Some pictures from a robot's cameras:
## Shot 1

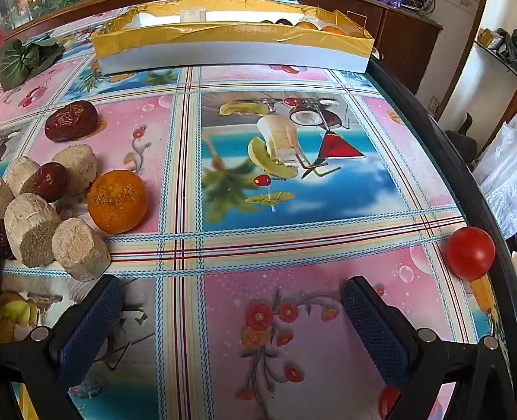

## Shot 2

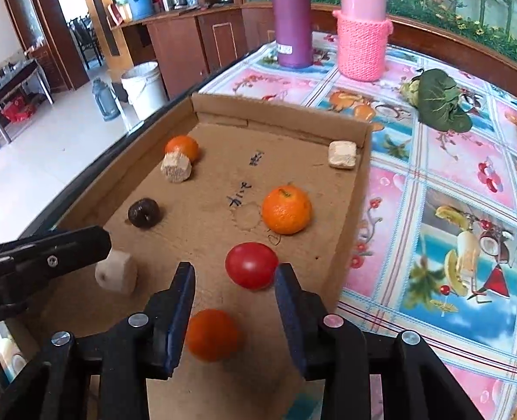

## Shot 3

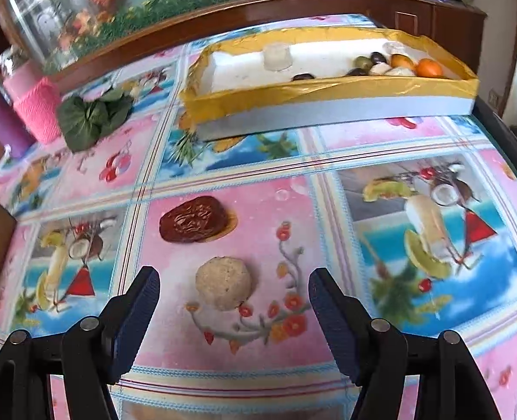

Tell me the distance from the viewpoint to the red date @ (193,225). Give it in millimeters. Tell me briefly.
Roughly 159 mm from the viewpoint.
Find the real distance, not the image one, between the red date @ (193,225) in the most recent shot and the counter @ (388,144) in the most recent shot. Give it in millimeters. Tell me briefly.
Around 165 mm, point to point.
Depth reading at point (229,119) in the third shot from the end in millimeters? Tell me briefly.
That's 181 mm.
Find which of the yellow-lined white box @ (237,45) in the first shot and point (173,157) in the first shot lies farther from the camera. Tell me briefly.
The yellow-lined white box @ (237,45) in the first shot sits farther back.
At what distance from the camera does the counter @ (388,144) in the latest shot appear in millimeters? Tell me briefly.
196 mm, roughly.
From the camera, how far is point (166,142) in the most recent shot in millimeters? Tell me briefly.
I'd estimate 251 mm.
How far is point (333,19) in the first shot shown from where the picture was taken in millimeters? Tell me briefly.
It's about 293 mm away.
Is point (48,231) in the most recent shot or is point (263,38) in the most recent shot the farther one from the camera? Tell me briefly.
I think point (263,38) in the most recent shot.
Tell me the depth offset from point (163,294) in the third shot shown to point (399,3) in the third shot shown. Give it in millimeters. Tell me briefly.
By about 649 mm.
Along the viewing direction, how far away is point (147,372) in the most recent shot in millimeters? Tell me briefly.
Around 123 mm.
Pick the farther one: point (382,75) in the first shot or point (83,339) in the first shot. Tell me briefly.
Point (382,75) in the first shot is the more distant one.
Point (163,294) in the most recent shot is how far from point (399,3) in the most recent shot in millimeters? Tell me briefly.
About 1377 mm apart.
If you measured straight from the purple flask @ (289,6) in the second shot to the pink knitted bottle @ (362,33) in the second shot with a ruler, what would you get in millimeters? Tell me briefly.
I get 119 mm.
